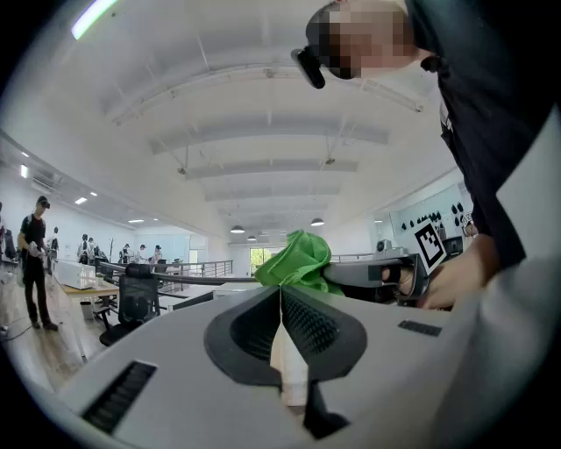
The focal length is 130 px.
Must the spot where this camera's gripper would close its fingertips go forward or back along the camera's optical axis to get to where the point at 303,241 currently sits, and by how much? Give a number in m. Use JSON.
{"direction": "forward", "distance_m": 0.064}

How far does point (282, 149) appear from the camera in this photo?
2996 millimetres

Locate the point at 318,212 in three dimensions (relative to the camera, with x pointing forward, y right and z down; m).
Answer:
(6.039, 1.786, -0.490)

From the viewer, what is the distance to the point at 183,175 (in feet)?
10.76

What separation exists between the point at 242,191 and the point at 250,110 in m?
2.87

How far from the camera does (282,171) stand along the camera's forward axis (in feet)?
11.78

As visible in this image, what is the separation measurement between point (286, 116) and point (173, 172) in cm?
317.6

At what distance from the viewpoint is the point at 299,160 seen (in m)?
3.39

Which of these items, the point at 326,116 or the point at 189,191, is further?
the point at 189,191

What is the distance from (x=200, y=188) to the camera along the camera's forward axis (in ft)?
13.80

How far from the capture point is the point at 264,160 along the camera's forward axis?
11.008 ft

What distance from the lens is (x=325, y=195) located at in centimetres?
481.1

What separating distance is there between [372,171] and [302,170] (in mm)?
2033

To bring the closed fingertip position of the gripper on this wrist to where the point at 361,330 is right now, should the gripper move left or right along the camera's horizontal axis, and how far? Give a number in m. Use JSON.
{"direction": "right", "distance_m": 0.030}

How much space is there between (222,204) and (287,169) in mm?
2914

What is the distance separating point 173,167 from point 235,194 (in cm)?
217.7

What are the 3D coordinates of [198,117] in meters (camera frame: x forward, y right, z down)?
(1.805, -1.485, -1.915)

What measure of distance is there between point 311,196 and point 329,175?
117.8 cm

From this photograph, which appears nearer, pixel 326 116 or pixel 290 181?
pixel 326 116

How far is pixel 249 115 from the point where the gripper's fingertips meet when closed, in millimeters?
2827

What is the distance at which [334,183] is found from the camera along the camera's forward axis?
4321 mm

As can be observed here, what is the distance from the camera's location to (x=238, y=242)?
21.289 ft

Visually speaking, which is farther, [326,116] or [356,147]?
[356,147]

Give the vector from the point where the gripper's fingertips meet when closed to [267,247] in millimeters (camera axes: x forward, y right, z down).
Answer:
(6447, -637, 1182)

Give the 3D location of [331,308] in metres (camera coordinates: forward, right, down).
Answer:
(0.068, 0.031, 0.051)

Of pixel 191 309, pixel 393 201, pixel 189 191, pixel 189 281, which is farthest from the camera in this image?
pixel 189 191

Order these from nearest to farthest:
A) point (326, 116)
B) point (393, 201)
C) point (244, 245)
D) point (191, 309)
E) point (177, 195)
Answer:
point (191, 309) → point (326, 116) → point (393, 201) → point (177, 195) → point (244, 245)
